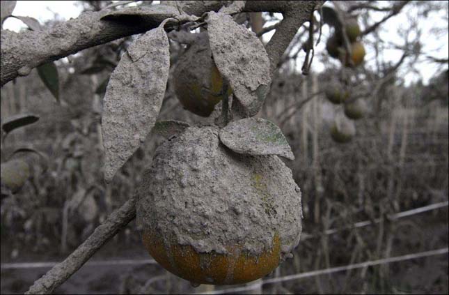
Query: The orange fruit at (x=217, y=210) from the ash-covered leaf at (x=134, y=97), distance? I need it in millimeters.
Result: 66 mm.
Query: longest dimension the ash-covered leaf at (x=134, y=97)
I need it in millimeters.
Result: 66 mm.
Query: Which has the lower depth value, the hanging fruit in background at (x=198, y=79) or the green leaf at (x=255, y=138)?
Result: The green leaf.
Query: Tell me how far into the scene the ash-covered orange at (x=211, y=261) sits, measured from the camera. I need it in millimeters.
Result: 307 mm.
Query: I'd like the distance from the camera to the ash-covered leaf at (x=134, y=97). I need it in millimeters.
Result: 272 mm.
